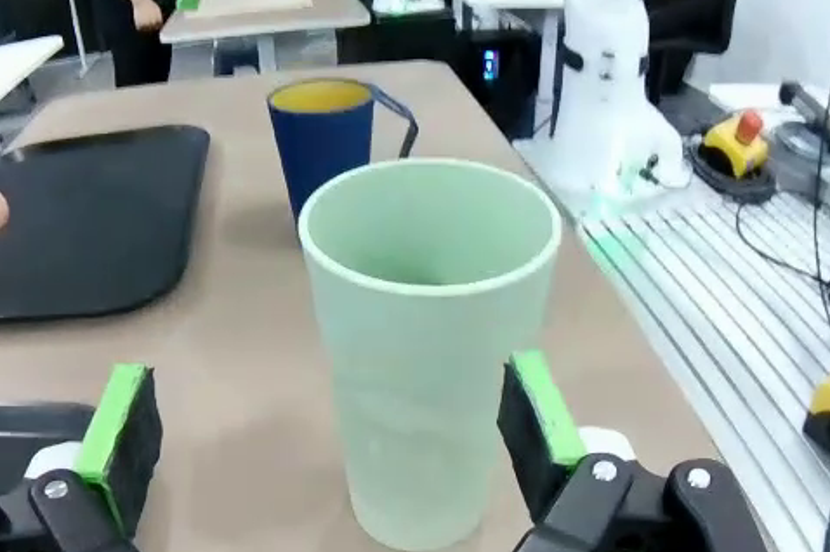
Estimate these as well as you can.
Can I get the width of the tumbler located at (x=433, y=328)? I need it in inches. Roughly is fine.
roughly 3 in
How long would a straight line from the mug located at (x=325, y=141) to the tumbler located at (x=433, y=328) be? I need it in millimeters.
roughly 266 mm
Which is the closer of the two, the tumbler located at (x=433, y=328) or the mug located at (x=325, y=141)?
the tumbler
